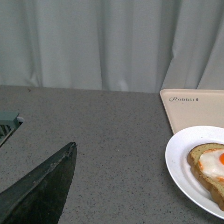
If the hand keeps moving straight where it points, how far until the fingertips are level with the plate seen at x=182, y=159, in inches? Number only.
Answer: 8.1
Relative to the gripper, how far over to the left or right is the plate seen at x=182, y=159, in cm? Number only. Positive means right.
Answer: 8.6
